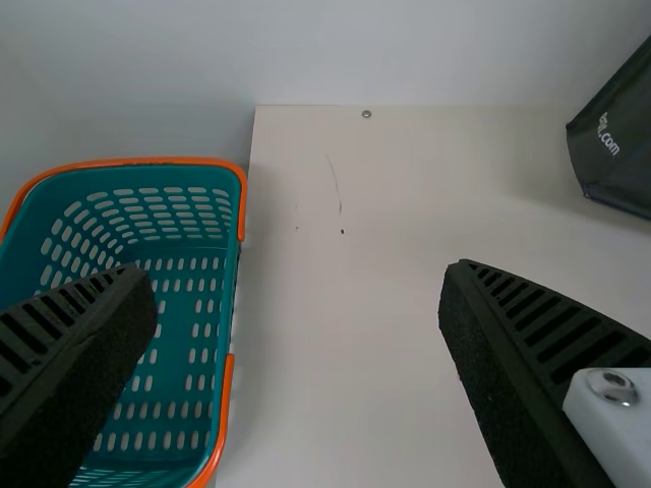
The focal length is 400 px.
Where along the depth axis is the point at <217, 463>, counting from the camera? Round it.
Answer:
Roughly 32cm
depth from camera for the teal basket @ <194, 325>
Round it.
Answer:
Roughly 58cm
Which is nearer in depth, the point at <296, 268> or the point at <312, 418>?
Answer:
The point at <312, 418>
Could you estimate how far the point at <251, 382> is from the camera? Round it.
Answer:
Roughly 42cm
